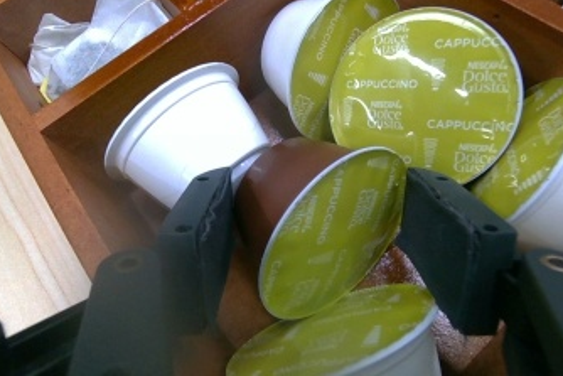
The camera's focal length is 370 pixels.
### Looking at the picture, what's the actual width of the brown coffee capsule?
The width of the brown coffee capsule is 38 mm.

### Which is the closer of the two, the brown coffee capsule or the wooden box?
Weighing the brown coffee capsule against the wooden box for camera distance, the nearer is the brown coffee capsule.

